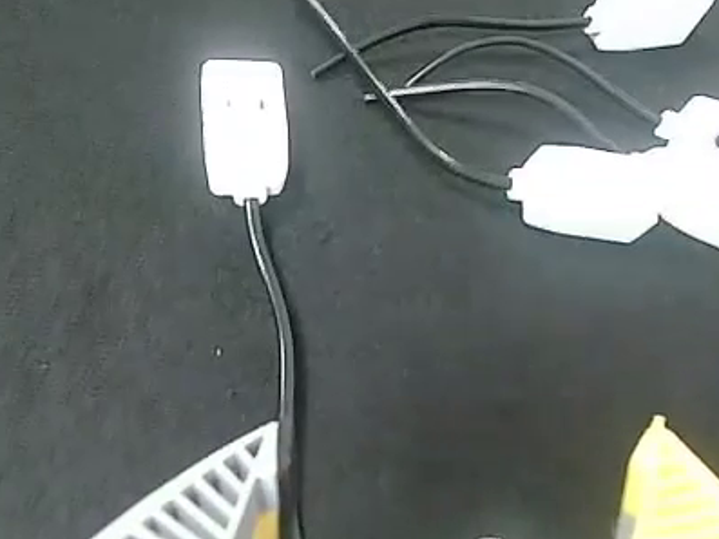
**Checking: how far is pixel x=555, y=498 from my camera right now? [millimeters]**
274 millimeters

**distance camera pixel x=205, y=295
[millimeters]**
280 millimeters

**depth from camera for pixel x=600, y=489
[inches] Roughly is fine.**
11 inches

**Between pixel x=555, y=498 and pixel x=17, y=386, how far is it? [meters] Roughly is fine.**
0.18 meters

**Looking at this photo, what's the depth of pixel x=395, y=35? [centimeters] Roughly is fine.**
35 centimeters

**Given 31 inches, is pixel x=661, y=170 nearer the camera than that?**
yep

